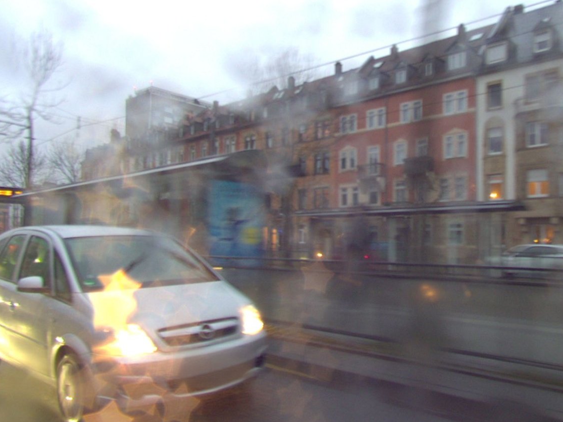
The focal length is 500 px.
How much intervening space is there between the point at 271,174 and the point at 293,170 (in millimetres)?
501

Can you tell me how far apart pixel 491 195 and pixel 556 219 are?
5.89 m

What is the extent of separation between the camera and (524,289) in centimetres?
1308

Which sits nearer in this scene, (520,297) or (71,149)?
(520,297)

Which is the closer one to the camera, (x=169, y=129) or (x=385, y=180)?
(x=169, y=129)

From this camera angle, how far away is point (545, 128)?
1339 inches

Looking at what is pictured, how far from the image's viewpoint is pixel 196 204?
8.24 metres

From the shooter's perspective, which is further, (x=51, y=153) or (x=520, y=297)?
(x=51, y=153)

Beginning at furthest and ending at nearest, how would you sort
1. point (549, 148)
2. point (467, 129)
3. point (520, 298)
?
1. point (467, 129)
2. point (549, 148)
3. point (520, 298)

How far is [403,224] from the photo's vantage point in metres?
43.2

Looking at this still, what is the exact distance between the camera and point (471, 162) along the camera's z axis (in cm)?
3857

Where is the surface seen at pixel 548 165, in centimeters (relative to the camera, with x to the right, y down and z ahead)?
(1863, -312, 3312)

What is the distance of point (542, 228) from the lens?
34330 mm

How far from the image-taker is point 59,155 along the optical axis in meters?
41.4

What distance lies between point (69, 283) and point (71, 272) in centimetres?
23

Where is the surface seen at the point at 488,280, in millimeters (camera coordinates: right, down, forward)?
(7067, 2284, 16299)

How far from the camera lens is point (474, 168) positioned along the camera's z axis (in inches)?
1510

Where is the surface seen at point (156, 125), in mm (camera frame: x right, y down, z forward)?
(-7615, -5128, 32289)

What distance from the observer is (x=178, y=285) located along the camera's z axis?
545cm

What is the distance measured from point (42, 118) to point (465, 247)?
102 ft

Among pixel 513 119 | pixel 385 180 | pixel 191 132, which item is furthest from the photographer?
pixel 191 132

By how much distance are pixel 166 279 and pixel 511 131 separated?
36.5m

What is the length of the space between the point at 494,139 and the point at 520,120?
278cm
